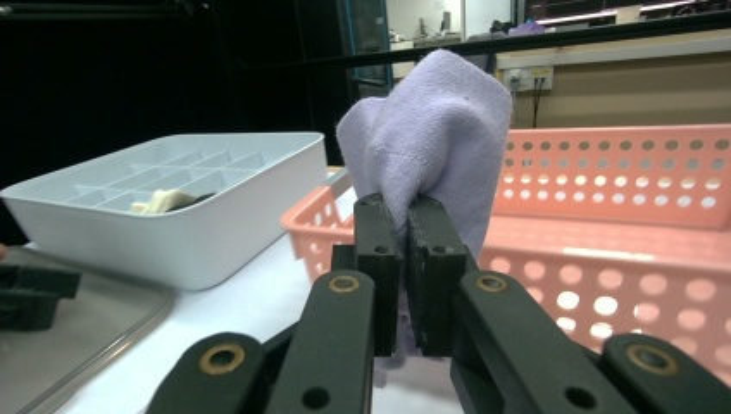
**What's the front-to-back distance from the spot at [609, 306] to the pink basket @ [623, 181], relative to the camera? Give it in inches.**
5.7 inches

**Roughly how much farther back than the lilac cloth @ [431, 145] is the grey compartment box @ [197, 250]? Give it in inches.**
8.1 inches

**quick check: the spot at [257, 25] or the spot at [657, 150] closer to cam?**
the spot at [657, 150]

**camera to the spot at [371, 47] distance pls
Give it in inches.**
68.6 inches

